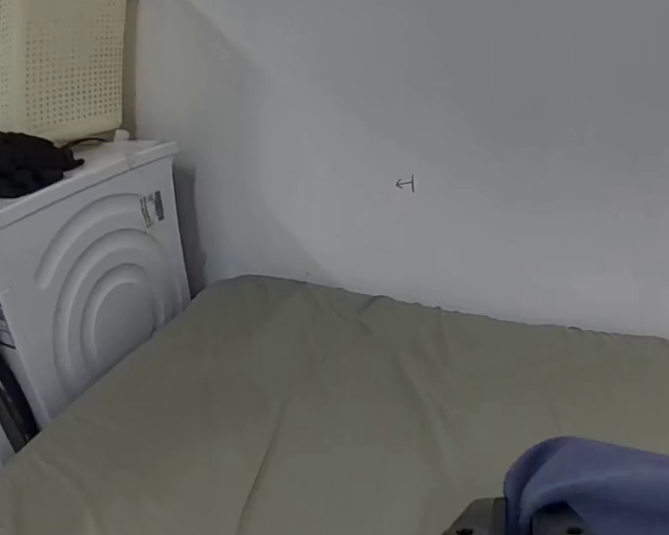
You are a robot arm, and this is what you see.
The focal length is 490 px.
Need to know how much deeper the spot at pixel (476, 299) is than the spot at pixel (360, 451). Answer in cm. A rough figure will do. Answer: 45 cm
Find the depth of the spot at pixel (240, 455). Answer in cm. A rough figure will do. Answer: 72 cm
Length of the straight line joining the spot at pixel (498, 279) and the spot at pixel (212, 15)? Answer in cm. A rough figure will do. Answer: 101 cm
